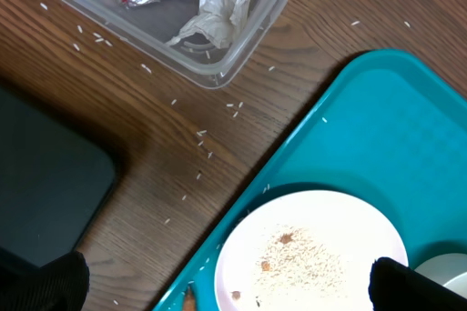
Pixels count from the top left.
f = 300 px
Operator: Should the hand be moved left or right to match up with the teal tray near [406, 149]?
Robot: right
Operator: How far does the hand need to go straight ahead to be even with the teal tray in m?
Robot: 0.187 m
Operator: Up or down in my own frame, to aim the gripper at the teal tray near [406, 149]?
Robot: down
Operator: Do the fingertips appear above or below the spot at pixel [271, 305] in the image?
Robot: above
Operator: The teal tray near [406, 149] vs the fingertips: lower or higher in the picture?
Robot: higher
